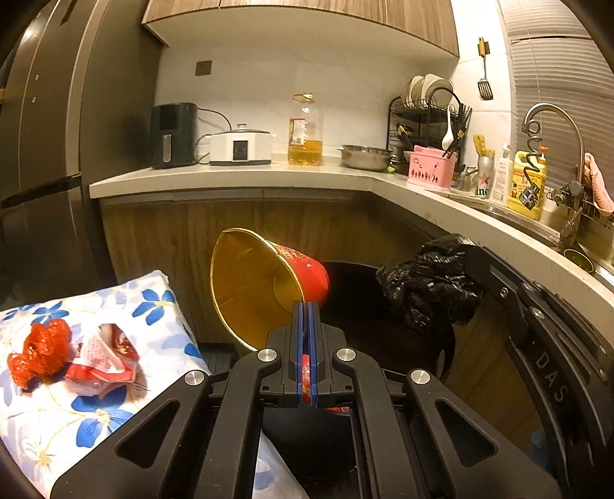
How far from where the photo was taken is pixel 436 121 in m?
0.916

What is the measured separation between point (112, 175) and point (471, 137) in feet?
5.100

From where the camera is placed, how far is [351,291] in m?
0.323

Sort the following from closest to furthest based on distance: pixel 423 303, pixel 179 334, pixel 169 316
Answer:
pixel 423 303, pixel 179 334, pixel 169 316

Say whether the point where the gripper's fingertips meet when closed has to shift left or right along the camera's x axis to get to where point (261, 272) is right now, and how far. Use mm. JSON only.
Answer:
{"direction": "left", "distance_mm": 31}

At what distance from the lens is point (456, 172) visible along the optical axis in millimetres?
854

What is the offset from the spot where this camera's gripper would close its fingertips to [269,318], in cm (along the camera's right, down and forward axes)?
(-2.6, 1.3, 3.2)

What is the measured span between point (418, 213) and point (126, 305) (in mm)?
589

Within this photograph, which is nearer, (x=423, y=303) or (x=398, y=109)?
(x=423, y=303)

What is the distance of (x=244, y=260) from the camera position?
15.8 centimetres

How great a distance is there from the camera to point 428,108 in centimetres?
79.8

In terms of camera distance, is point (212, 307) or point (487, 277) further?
point (212, 307)

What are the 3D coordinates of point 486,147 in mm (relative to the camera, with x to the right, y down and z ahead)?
(767, -441, 720)

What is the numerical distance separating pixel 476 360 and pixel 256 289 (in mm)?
396

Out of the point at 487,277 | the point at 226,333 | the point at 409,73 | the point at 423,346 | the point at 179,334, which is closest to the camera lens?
the point at 487,277

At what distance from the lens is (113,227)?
0.630 m

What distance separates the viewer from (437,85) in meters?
0.737

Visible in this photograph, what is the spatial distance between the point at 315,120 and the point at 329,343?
1.028 meters

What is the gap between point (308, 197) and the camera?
717 millimetres

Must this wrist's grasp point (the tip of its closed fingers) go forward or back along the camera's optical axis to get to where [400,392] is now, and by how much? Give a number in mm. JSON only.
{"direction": "back", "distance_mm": 66}

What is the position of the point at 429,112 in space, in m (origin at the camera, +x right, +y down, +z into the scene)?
(0.539, -0.606, 0.803)

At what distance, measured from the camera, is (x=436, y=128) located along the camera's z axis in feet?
3.246

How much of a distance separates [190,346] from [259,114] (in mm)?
1128

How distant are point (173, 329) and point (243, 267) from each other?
21.0 cm

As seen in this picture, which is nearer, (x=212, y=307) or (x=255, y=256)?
(x=255, y=256)

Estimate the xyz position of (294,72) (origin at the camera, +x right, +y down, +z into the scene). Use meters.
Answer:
(-0.060, -0.926, 0.974)

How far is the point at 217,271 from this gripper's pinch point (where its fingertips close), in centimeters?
6.3
